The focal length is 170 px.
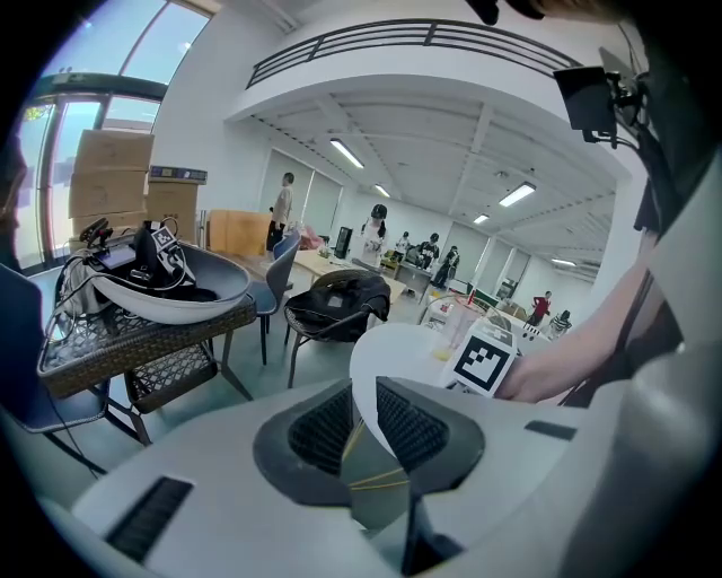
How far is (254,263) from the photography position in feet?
9.252

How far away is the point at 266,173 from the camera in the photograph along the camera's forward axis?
294.2 centimetres

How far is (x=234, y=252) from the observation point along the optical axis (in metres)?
2.951

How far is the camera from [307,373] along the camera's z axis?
1.039 metres

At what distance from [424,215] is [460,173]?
1955mm

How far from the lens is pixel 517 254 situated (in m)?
3.767

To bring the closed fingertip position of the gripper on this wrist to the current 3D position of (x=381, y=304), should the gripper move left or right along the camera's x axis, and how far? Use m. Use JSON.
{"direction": "right", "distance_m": 0.077}

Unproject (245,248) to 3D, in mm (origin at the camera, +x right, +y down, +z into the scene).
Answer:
(-2540, -924, 3158)

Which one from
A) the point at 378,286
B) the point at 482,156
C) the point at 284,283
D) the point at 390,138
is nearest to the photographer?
the point at 284,283

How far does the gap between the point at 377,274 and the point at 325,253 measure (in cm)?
95.3

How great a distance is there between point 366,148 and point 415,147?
3.375 feet

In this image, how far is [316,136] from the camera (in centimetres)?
262.8

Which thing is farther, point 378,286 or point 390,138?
point 390,138

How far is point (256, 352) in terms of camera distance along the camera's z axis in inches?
39.79

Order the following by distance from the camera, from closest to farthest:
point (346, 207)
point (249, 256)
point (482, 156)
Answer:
1. point (482, 156)
2. point (249, 256)
3. point (346, 207)

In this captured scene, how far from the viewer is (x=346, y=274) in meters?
1.097

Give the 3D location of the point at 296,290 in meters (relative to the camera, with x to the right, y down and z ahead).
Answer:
(-1.061, -0.021, 2.552)

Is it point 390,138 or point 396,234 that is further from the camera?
point 396,234

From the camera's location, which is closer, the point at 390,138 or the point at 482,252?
the point at 390,138

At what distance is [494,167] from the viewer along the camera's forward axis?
186.1 centimetres

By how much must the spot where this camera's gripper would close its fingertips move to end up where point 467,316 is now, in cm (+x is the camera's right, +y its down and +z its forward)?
(24.9, 0.8, 27.3)

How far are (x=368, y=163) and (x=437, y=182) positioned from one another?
65.33 inches

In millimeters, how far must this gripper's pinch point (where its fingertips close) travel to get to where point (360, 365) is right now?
273

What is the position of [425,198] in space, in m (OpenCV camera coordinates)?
(1.746, -2.662, 4.308)

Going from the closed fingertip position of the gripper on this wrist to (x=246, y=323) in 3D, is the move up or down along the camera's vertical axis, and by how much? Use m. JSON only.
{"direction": "down", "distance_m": 0.039}

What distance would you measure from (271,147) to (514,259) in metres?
6.627

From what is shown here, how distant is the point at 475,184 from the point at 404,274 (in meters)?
2.636
